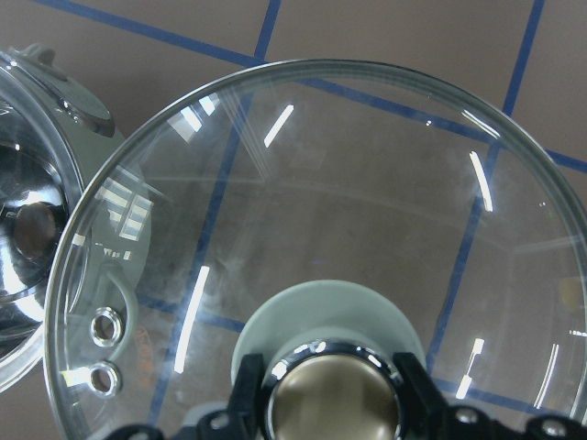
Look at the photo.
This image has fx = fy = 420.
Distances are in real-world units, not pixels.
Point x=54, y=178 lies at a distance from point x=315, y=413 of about 308 millimeters.
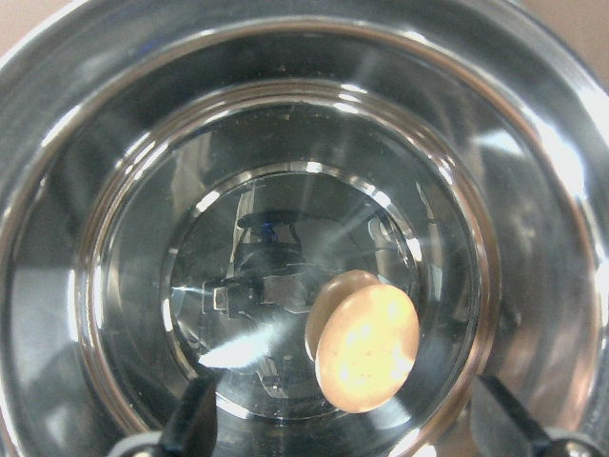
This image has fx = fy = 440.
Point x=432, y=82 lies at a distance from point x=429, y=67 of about 11 millimeters.
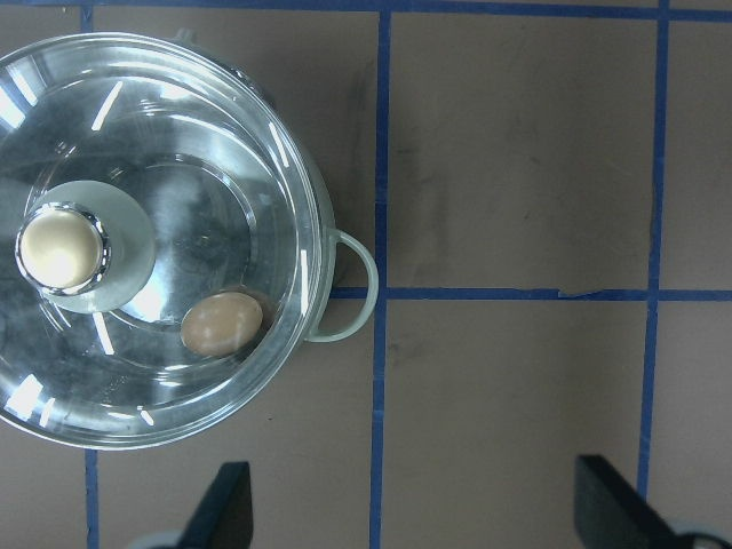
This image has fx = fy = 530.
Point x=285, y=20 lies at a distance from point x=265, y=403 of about 318 millimeters.
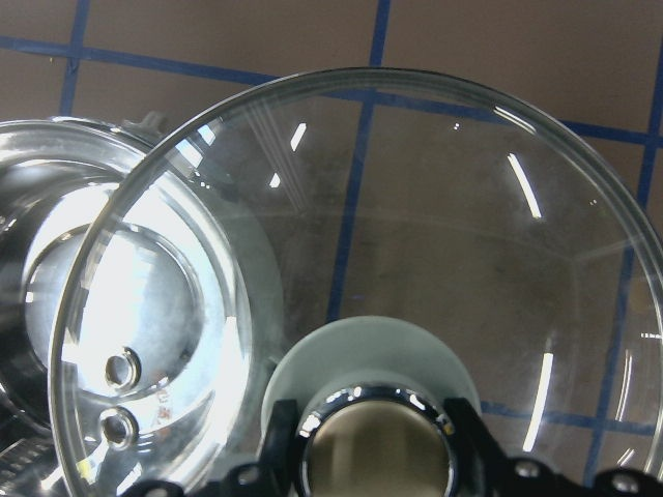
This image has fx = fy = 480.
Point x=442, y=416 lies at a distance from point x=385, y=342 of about 27 millimeters.
